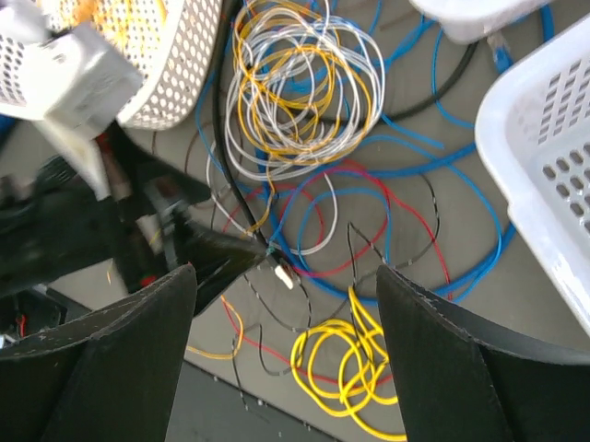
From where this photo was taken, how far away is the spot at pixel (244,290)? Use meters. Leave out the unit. 0.358
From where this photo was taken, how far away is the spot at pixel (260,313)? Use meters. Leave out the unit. 0.350
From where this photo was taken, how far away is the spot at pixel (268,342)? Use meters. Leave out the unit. 0.344
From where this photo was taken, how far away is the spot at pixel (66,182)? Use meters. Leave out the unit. 0.197
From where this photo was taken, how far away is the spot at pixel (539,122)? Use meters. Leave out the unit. 0.220
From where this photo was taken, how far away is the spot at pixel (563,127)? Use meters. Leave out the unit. 0.243
